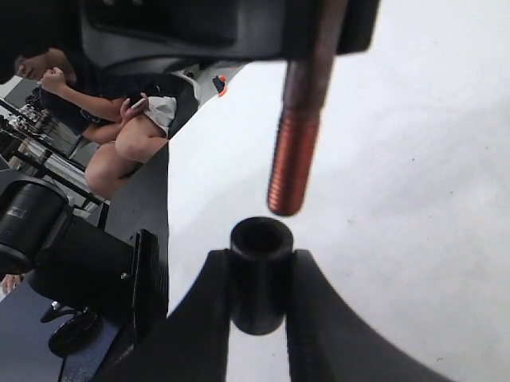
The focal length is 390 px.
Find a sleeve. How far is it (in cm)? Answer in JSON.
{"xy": [260, 275], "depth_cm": 10.5}
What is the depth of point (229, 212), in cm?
41.7
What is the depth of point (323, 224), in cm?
30.9
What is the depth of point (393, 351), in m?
0.069
